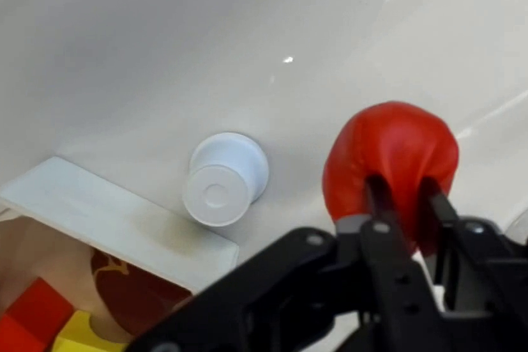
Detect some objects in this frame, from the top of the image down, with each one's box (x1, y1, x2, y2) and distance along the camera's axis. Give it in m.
dark red object: [322, 102, 458, 254], 0.163 m
white plastic cup: [183, 132, 269, 227], 0.253 m
dark red object: [91, 250, 192, 335], 0.315 m

